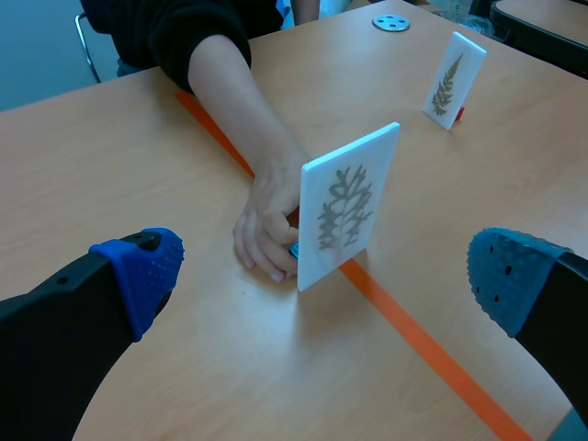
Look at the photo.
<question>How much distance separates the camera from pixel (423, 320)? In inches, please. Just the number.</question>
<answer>13.2</answer>
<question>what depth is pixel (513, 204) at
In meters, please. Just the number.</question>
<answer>0.434</answer>
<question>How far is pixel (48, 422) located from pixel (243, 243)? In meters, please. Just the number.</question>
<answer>0.300</answer>
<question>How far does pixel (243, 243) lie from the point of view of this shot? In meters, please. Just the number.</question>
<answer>0.369</answer>
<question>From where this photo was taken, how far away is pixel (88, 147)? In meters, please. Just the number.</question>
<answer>0.470</answer>
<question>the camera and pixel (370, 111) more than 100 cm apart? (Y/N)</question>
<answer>N.</answer>
